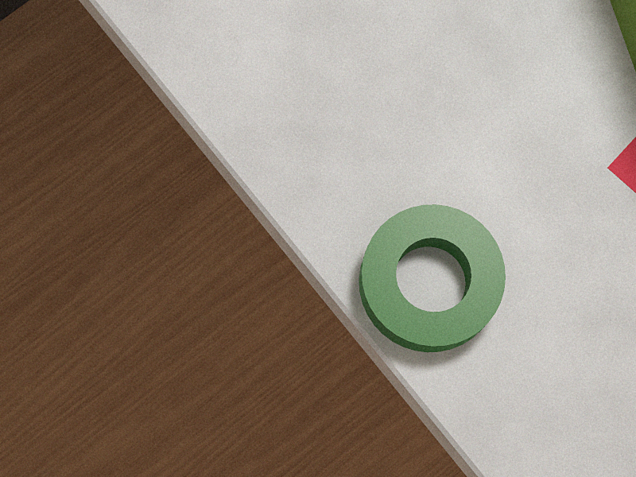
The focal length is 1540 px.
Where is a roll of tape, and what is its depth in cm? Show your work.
Position in the image: (447, 238)
Edge pixels: (379, 329), (482, 226)
Size in the image = √((482 - 379)² + (329 - 226)²) = 146 px
True size ≈ 6.2 cm
Depth = focal length × true size / size in the image = 1540 × 6.2 / 146 = 65.4 cm
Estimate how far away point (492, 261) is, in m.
0.655
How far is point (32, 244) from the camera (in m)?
1.476
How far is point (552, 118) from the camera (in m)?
0.689
